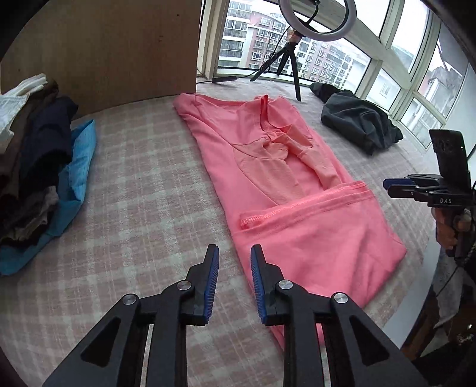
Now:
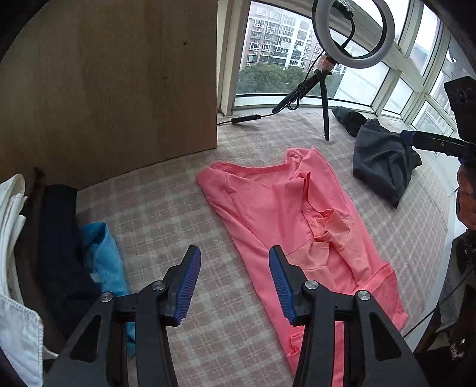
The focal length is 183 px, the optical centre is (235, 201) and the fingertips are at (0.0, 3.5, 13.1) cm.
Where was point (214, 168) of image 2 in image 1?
[189, 97]
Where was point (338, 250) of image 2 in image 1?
[299, 155]
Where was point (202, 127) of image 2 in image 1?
[184, 74]
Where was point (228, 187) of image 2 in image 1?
[196, 102]
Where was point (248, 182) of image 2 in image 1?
[216, 107]
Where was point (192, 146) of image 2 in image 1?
[175, 88]
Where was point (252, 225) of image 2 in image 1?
[213, 125]
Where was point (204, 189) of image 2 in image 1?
[177, 105]
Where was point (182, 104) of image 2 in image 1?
[171, 55]
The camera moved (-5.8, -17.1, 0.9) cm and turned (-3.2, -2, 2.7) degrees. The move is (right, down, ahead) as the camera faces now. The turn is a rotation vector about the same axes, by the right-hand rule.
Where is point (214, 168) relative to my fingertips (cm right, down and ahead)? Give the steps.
Match in image 1: (189, 97)
Lens distortion: too large to triangulate
Estimated depth ≈ 30.9 cm
Right of the camera = (x − centre x) × depth / focal length = (214 − 235) × 30.9 / 183 = -3.5 cm
Down from the camera = (y − centre y) × depth / focal length = (168 − 201) × 30.9 / 183 = -5.6 cm
From the fingertips = (right, down, depth) − fingertips = (-3.5, -5.6, 30.9) − (0.0, 3.5, 13.1) = (-3.5, -9.1, 17.8) cm
Is that point where the fingertips would close? no
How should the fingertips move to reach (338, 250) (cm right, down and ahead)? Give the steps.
Match in image 1: (299, 155)
Lens distortion: too large to triangulate
Estimated depth ≈ 25.5 cm
Right of the camera ≈ 16.6 cm
Down from the camera ≈ 7.8 cm
From the fingertips = (right, down, depth) − fingertips = (16.6, 7.8, 25.5) − (0.0, 3.5, 13.1) = (16.6, 4.3, 12.4) cm
Is that point where the fingertips would close? no
